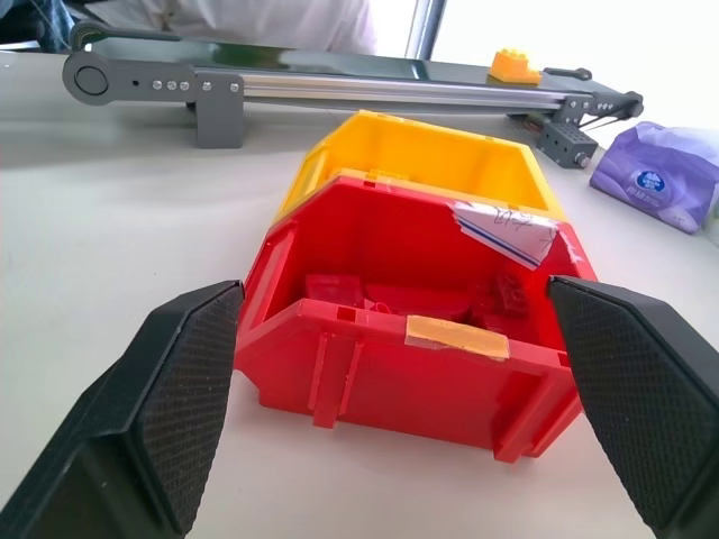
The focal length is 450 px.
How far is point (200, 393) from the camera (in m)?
0.075
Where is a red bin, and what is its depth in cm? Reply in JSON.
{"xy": [416, 320], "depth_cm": 16.3}
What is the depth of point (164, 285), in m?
0.253
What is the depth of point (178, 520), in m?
0.065
